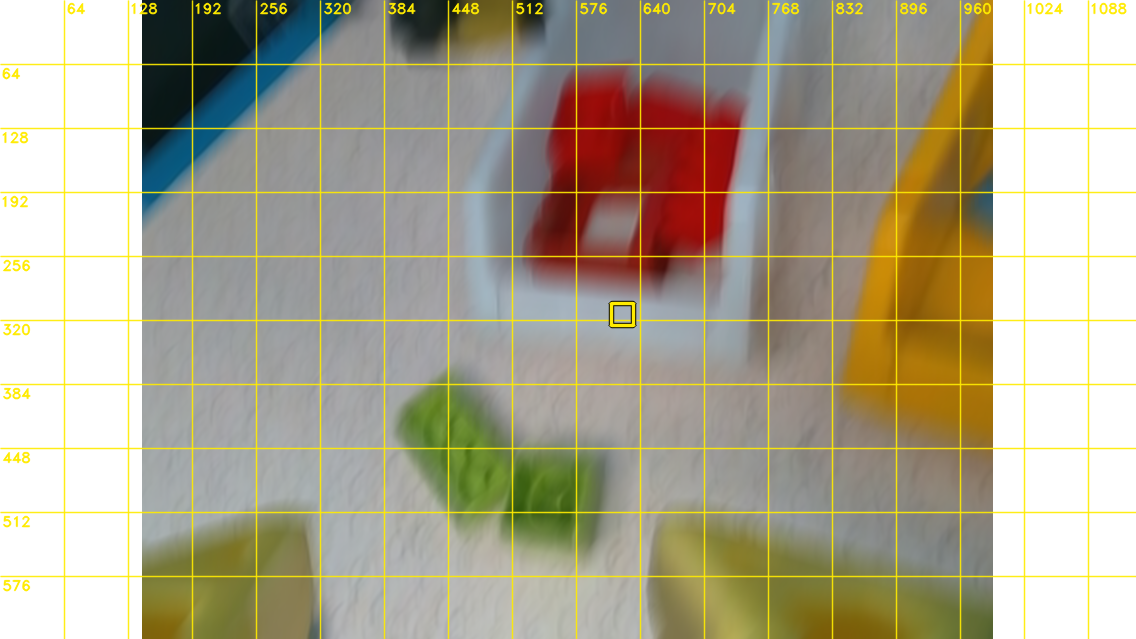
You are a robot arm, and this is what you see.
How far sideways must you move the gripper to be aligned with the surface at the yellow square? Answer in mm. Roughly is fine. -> 60mm right
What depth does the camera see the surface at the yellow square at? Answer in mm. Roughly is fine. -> Approximately 309mm
